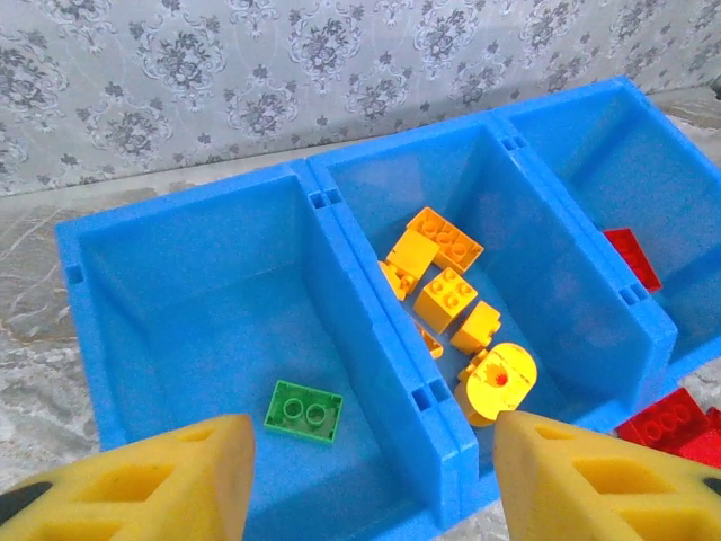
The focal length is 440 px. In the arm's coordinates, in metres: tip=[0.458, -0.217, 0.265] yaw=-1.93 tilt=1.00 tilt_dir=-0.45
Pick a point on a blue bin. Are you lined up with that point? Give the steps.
Blue bin: pixel (361, 304)
Going straight down, the gripper lands at: (320, 508)
Error right in the image: about 0.012 m
Error up in the image: about 0.097 m
Image right, in the arm's axes = (cos(yaw), sin(yaw)) = (cos(-1.93), sin(-1.93)) = (-0.352, -0.936)
Image up, in the arm's axes = (-sin(yaw), cos(yaw)) = (0.936, -0.352)
Move = error right * image right + error up * image up = 0.012 * (-0.352, -0.936) + 0.097 * (0.936, -0.352) = (0.087, -0.045) m
Target = tip + move = (0.458, -0.217) + (0.087, -0.045) = (0.545, -0.262) m
Distance to move = sqrt(0.087^2 + (-0.045)^2) = 0.098 m
Lined up (within 0.02 m)? 0.098 >= 0.02, so no
